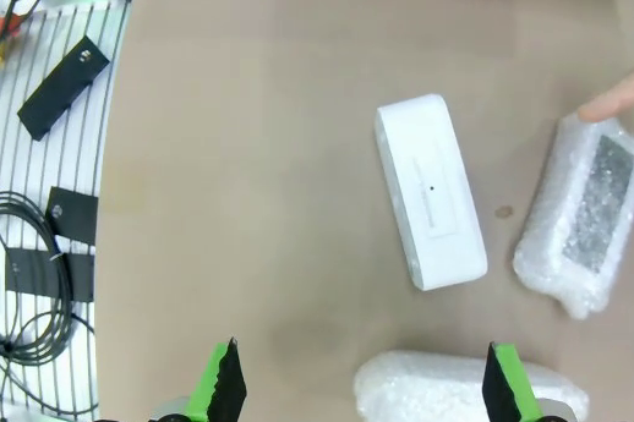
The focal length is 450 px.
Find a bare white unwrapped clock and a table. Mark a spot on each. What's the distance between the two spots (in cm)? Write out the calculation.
Bare white unwrapped clock: at (430, 192), depth ≈ 29.2 cm
Table: at (21, 229), depth ≈ 49.2 cm
Gap in the image plane ≈ 48.9 cm
Depth gap = 49.2 - 29.2 = 20.0 cm
Distance = sqrt(gap in the image plane^2 + depth gap^2) = sqrt(48.9^2 + 20.0^2) = 52.8 cm
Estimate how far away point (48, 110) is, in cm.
49.6
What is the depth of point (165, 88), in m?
0.37
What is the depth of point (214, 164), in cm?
36.3
